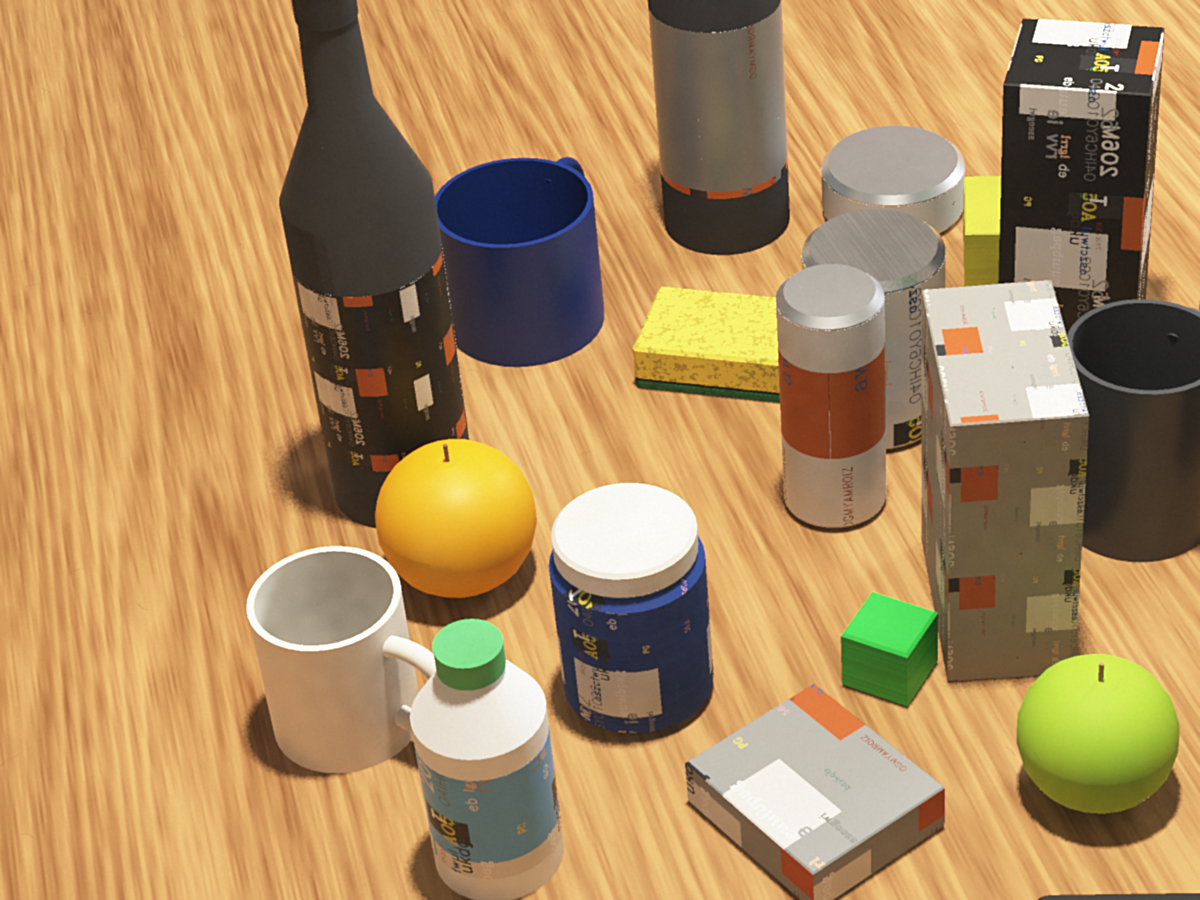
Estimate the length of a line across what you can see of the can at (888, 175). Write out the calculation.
Actual size ≈ 8.5 cm
Opposite edges: (821, 167), (963, 184)
Size in the image = sqrt((963 - 821)^2 + (184 - 167)^2) = 143 px
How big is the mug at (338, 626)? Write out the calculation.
Actual size ≈ 10.5 cm
Opposite edges: (320, 548), (370, 766)
Size in the image = sqrt((370 - 320)^2 + (766 - 548)^2) = 224 px
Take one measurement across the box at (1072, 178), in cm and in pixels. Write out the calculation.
Actual size ≈ 7.8 cm
Opposite edges: (1001, 173), (1153, 184)
Size in the image = sqrt((1153 - 1001)^2 + (184 - 173)^2) = 152 px
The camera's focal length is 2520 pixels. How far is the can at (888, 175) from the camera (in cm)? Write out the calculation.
Distance = focal length * actual size / size in the image = 2520 * 8.5 / 143 = 149.8 cm
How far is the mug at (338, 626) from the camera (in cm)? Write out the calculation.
Distance = focal length * actual size / size in the image = 2520 * 10.5 / 224 = 118.1 cm
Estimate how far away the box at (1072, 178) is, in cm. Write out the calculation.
Distance = focal length * actual size / size in the image = 2520 * 7.8 / 152 = 129.3 cm
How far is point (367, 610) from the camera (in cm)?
121.0
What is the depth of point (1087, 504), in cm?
125.0
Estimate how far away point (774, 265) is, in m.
1.482
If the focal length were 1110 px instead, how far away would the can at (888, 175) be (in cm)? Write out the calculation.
Distance = focal length * actual size / size in the image = 1110 * 8.5 / 143 = 66.0 cm
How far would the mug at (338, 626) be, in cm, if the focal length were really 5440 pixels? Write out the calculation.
Distance = focal length * actual size / size in the image = 5440 * 10.5 / 224 = 255.0 cm
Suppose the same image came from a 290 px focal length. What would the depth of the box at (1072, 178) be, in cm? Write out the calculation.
Distance = focal length * actual size / size in the image = 290 * 7.8 / 152 = 14.9 cm
